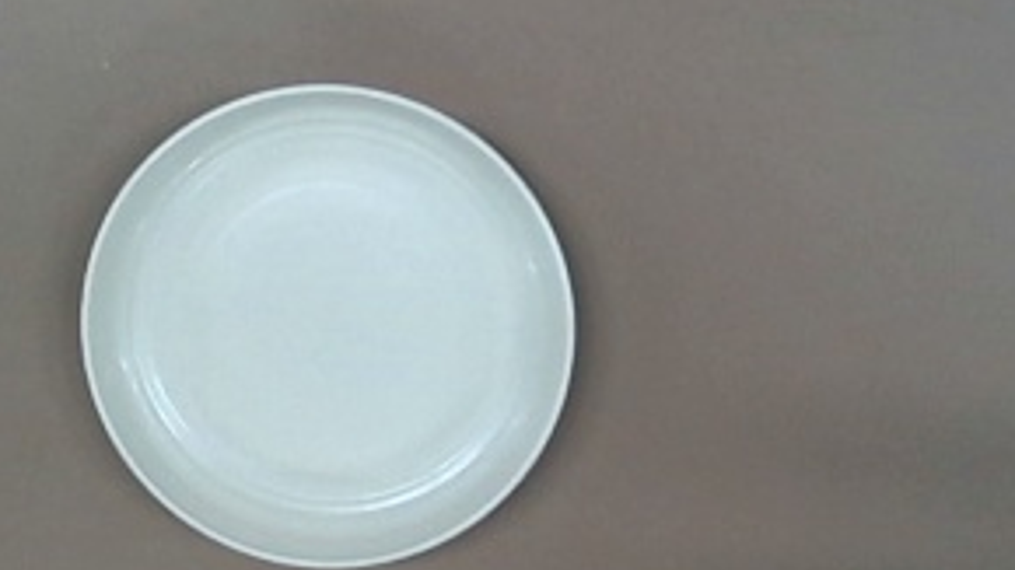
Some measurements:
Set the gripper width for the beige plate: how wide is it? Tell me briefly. Roughly 200 mm.
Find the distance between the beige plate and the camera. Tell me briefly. Roughly 566 mm.
